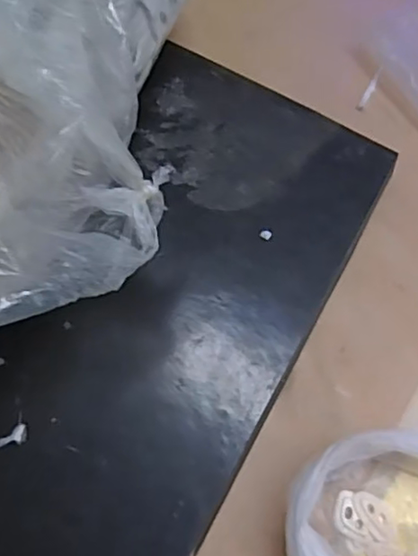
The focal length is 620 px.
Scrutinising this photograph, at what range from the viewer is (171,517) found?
0.292 meters

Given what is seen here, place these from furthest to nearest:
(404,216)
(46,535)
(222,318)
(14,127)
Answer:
(404,216), (222,318), (46,535), (14,127)

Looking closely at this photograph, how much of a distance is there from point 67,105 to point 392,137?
0.232 m

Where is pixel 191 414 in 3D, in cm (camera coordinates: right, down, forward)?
(-0.9, 6.7, 30.8)

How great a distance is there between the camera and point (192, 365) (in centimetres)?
31.7

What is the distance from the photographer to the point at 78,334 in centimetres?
32.3

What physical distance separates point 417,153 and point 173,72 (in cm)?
16.2

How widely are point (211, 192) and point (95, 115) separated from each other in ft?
0.400

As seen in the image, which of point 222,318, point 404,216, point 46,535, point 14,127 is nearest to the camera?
point 14,127

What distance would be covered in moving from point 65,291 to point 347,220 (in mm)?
171

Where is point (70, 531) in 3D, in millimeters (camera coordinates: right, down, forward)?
(-62, 114, 289)

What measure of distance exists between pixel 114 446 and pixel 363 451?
0.118 metres

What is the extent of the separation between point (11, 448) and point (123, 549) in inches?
2.82

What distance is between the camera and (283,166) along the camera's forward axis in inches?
14.09

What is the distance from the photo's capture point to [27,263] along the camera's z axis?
0.804 ft

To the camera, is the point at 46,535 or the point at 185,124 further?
the point at 185,124

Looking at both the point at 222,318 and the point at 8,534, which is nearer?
the point at 8,534

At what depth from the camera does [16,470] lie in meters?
0.301

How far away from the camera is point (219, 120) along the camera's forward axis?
36.9 centimetres

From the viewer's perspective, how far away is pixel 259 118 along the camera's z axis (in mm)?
369

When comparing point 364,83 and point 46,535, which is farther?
point 364,83

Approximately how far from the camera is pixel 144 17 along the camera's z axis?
334 millimetres

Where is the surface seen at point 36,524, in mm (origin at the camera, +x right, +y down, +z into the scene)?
(-78, 111, 291)
